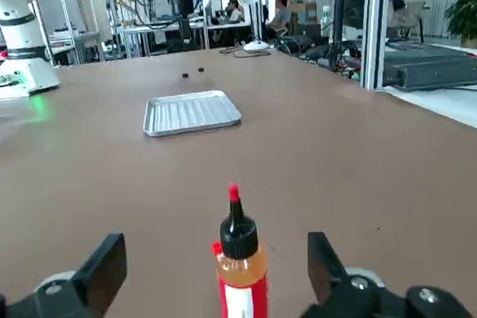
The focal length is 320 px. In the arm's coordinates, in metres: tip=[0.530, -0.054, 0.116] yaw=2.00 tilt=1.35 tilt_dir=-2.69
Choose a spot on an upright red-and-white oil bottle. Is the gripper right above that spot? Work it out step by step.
Upright red-and-white oil bottle: at (240, 245)
Spot straight below the gripper: below the image
Gap right in the image ~ 0.008 m
Gap up in the image ~ 0.020 m
Image right, in the arm's axes = (cos(yaw), sin(yaw)) = (cos(2.00), sin(2.00)) = (-0.416, 0.909)
Image up, in the arm's axes = (-sin(yaw), cos(yaw)) = (-0.909, -0.416)
Move = gap right * image right + gap up * image up = 0.008 * (-0.416, 0.909) + 0.020 * (-0.909, -0.416) = (-0.022, -0.001) m
Target = tip + move = (0.530, -0.054) + (-0.022, -0.001) = (0.508, -0.055) m
Distance to move = sqrt((-0.022)**2 + (-0.001)**2) = 0.022 m
Lined up (within 0.02 m)? 0.022 >= 0.02, so no
